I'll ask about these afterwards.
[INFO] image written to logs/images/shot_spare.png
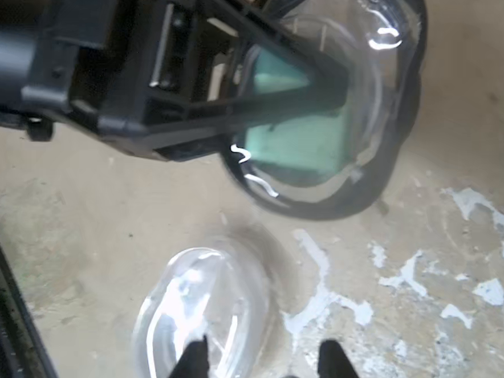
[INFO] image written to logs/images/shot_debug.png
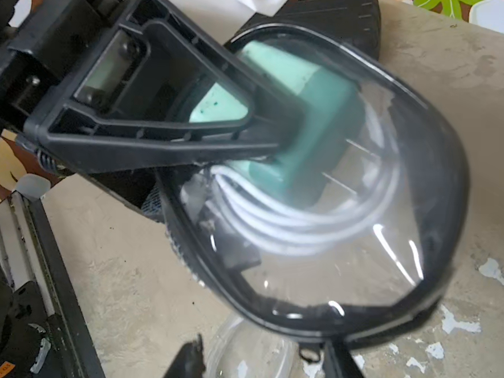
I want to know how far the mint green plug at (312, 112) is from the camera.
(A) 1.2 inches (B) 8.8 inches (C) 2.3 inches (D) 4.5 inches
(D) 4.5 inches
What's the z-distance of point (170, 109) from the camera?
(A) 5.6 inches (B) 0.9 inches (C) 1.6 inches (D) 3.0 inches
(A) 5.6 inches
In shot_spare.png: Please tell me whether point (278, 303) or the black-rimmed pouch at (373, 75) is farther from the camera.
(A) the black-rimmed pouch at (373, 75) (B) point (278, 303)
(B) point (278, 303)
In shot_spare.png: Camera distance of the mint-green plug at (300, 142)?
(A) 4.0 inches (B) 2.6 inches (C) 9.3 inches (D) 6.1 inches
(D) 6.1 inches
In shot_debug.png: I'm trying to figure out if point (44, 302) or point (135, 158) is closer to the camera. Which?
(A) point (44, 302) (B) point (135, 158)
(B) point (135, 158)
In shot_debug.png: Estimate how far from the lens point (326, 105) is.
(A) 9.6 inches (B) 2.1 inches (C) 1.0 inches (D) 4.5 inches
(D) 4.5 inches
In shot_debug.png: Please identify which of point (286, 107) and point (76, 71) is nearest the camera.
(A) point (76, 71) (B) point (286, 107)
(B) point (286, 107)
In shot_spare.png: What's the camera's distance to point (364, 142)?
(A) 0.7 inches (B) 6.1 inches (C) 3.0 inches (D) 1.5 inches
(B) 6.1 inches
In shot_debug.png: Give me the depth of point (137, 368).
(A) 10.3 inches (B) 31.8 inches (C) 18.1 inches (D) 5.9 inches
(C) 18.1 inches
